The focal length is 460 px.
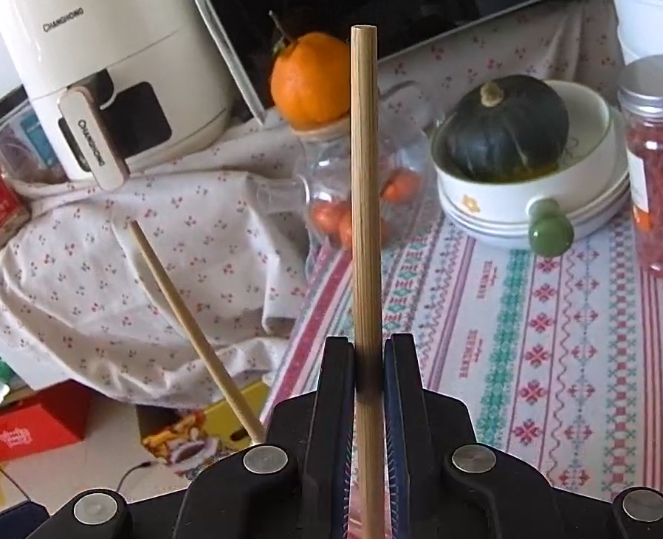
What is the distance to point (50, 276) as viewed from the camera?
615 mm

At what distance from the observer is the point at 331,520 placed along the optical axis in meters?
0.07

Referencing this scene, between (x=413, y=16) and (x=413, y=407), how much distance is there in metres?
0.49

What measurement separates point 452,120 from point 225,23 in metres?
0.23

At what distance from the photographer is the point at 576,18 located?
528mm

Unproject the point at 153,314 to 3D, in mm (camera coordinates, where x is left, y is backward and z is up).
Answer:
(217, -639, -59)

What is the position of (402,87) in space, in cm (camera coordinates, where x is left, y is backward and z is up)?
(-6.7, -49.3, 17.2)

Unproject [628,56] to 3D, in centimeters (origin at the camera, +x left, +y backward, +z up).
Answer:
(-23.6, -36.2, 16.5)

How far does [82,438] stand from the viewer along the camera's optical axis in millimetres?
933

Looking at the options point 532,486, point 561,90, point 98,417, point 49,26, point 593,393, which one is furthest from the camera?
point 98,417

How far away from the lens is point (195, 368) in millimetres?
686

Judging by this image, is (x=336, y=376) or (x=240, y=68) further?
(x=240, y=68)

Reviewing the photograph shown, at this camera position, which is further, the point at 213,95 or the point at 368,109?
the point at 213,95

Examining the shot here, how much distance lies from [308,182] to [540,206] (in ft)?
0.67

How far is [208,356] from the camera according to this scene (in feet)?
0.70

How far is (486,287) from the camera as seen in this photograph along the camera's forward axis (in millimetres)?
408

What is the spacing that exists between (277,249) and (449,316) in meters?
0.25

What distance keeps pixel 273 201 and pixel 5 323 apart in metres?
0.40

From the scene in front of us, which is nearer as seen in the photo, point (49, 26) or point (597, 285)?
point (597, 285)

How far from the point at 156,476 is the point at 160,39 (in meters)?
0.66

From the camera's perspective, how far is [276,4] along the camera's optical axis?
1.535ft

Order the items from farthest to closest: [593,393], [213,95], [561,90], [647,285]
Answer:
[213,95], [561,90], [647,285], [593,393]

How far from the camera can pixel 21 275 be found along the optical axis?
2.026 feet
